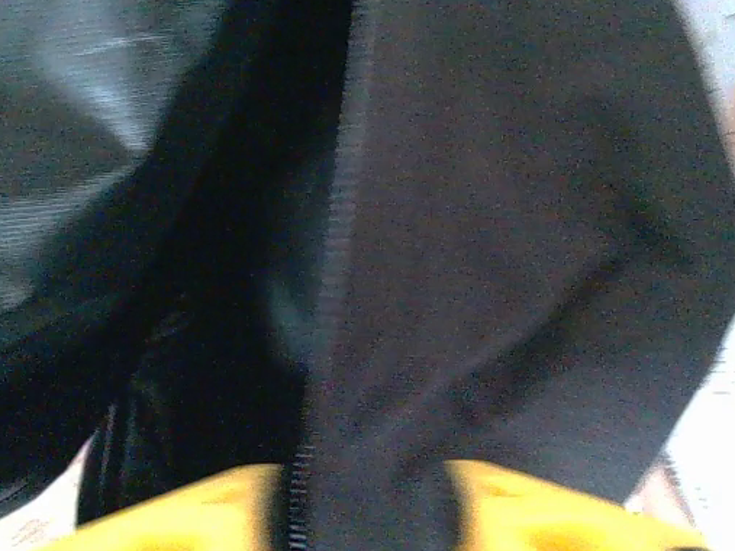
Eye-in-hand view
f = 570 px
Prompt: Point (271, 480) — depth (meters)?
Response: It's about 0.083 m away.

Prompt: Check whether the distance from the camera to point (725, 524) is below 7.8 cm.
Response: No.

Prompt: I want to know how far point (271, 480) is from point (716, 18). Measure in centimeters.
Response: They're about 22.5 cm apart.

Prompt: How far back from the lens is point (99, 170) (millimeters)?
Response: About 91 mm from the camera.

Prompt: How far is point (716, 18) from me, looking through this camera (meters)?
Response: About 0.206 m from the camera.

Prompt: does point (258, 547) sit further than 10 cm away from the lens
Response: No.

